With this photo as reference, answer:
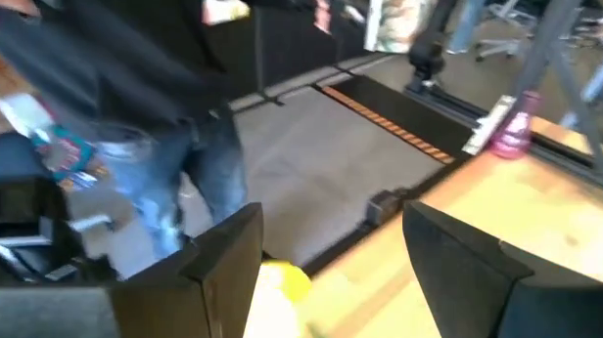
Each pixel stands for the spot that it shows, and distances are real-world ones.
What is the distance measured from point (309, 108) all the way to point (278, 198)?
96.2cm

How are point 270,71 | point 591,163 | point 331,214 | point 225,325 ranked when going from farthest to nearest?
1. point 270,71
2. point 331,214
3. point 591,163
4. point 225,325

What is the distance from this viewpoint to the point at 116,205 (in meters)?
1.67

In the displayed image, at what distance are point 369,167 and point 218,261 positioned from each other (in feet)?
6.38

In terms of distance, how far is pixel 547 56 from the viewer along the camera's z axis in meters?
0.62

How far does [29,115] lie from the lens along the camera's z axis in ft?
3.72

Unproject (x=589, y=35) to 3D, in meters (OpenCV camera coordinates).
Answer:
(1.445, -0.669, 1.581)

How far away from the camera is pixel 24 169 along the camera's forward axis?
1.03 m

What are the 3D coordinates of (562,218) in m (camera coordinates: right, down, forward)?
(0.480, 0.091, 0.582)

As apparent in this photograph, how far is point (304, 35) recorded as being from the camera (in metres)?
2.48

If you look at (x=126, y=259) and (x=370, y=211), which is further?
(x=126, y=259)

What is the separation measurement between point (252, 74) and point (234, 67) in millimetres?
178

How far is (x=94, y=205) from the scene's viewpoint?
5.437 ft

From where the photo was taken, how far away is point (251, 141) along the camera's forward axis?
7.038 feet

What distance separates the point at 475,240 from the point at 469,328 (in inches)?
0.78

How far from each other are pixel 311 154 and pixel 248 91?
2.611 feet

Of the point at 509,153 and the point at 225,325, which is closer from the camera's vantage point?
the point at 225,325

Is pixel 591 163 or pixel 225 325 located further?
pixel 591 163

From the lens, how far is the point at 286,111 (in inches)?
95.53

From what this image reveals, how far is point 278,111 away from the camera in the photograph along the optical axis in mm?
2425

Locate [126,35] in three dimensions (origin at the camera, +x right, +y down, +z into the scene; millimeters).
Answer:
(-291, -223, 519)

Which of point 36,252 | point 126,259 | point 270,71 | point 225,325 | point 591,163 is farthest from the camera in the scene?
point 270,71

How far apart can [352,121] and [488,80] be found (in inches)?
53.84
